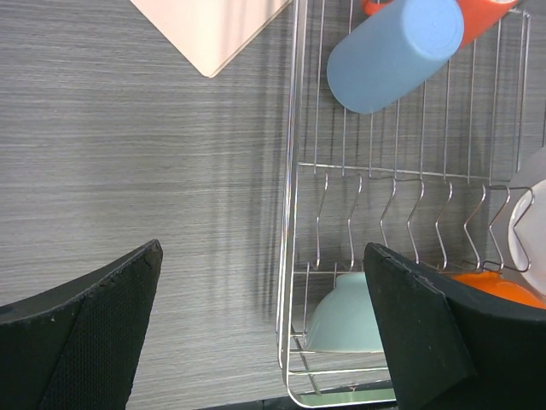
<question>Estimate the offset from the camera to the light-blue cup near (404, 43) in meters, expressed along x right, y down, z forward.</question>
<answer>(0.092, -0.114, 0.232)</answer>
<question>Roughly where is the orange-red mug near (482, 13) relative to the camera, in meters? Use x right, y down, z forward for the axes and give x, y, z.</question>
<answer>(0.163, -0.151, 0.258)</answer>
